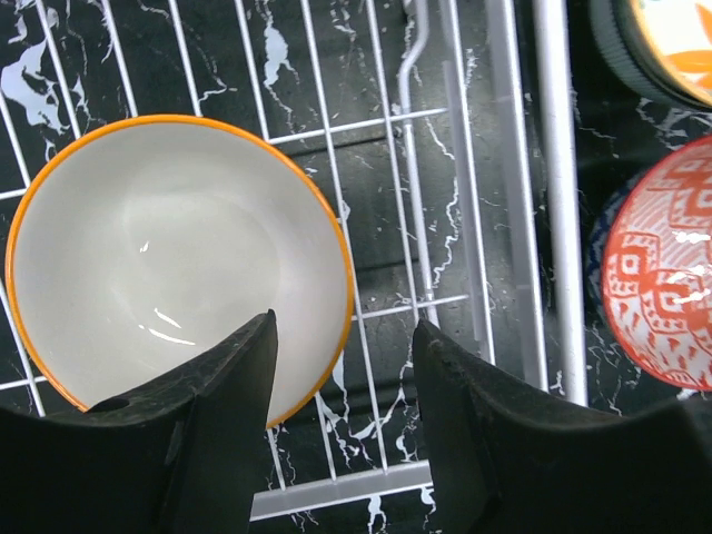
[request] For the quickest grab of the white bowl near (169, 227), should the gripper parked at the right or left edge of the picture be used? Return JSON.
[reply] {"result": "left"}
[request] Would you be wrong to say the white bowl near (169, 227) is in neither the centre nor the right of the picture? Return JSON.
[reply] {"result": "no"}
